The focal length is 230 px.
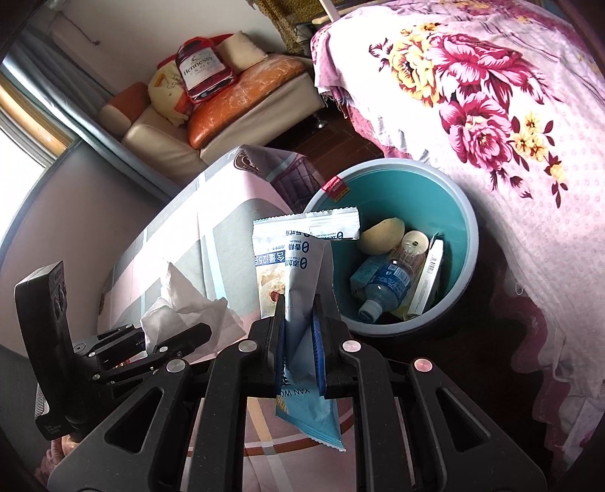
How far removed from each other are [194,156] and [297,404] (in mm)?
1098

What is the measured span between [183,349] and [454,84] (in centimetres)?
39.7

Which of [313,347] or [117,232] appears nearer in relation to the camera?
[313,347]

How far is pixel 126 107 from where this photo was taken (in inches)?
29.79

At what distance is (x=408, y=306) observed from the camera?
0.321 meters

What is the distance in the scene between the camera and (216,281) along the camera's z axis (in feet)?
0.917

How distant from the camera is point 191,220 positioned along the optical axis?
1.236 feet

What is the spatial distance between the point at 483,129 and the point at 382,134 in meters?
0.307

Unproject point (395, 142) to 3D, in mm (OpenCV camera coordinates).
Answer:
(221, -233, 465)

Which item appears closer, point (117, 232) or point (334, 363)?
point (334, 363)

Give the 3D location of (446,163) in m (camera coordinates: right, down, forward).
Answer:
(0.243, -0.132, 0.311)

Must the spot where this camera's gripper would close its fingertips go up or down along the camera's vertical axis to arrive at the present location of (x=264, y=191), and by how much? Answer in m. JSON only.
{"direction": "up", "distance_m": 0.117}

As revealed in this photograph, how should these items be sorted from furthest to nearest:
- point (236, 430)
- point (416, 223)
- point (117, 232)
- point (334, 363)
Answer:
point (117, 232) > point (416, 223) > point (334, 363) > point (236, 430)

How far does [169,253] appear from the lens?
1.217ft

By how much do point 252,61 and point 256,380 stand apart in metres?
1.410

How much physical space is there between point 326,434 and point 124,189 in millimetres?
1258

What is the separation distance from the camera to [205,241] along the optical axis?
0.328 metres

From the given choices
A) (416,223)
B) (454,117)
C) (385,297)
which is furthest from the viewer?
(416,223)

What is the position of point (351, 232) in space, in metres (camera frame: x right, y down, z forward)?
(0.028, -0.006, 0.120)

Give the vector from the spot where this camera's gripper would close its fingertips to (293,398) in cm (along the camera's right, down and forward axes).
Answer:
(-0.4, 4.3, -2.8)

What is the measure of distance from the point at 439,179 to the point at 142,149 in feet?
3.546

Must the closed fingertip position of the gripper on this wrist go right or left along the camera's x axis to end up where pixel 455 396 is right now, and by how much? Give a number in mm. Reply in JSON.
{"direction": "right", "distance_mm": 47}

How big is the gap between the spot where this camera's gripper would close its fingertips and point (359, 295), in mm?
278

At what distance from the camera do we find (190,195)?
42.5cm

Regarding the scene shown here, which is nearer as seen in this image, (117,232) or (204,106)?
(117,232)

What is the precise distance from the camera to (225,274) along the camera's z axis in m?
0.276

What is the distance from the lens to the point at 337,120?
109.9 centimetres
